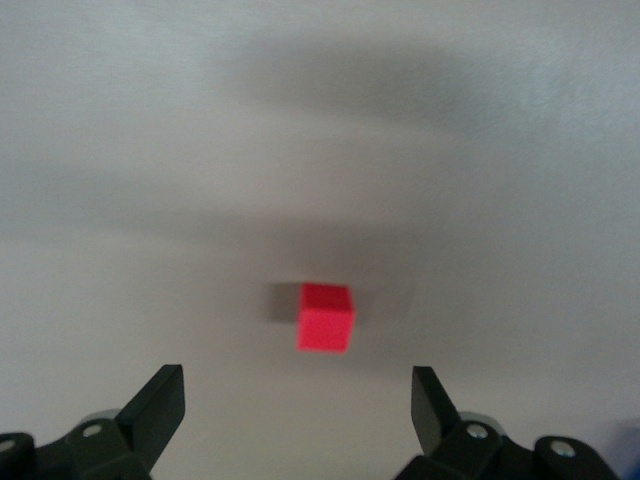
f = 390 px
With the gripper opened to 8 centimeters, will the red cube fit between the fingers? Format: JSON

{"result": true}

